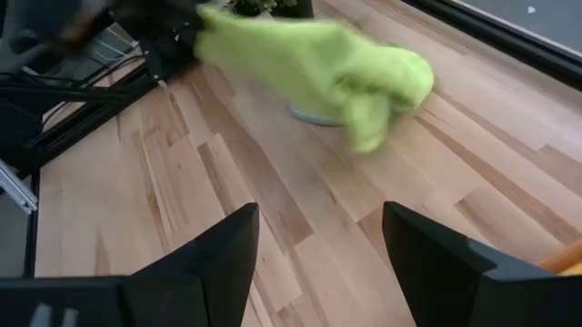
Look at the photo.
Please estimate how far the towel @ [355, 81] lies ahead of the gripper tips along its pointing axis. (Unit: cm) approximately 19.4 centimetres
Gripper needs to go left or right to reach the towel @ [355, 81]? right
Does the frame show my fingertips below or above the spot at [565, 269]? above
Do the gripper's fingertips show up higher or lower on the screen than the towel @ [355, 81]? lower
